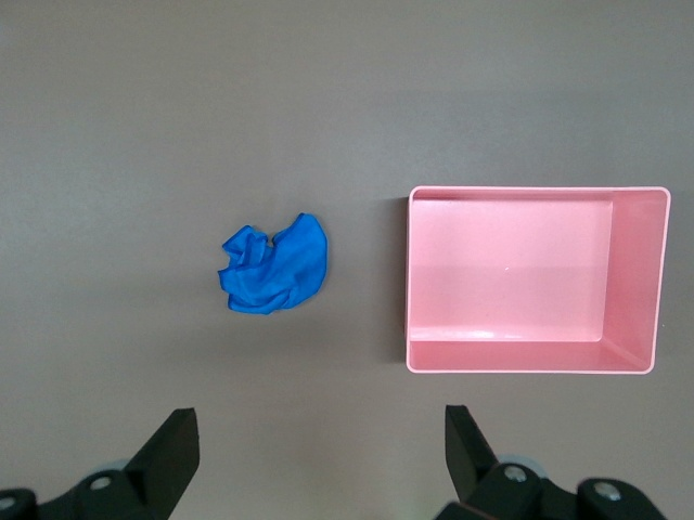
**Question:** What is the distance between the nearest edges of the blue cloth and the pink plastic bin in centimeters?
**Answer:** About 11.6 cm.

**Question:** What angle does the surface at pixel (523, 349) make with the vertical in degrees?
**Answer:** About 6 degrees.

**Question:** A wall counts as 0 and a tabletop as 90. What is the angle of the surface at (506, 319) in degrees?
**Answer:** About 89 degrees.

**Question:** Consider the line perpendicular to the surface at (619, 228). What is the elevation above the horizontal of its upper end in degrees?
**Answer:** About 7 degrees.

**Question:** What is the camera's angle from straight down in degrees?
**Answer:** About 8 degrees.

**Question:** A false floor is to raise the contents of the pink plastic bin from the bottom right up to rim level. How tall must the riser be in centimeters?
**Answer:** About 9.2 cm.

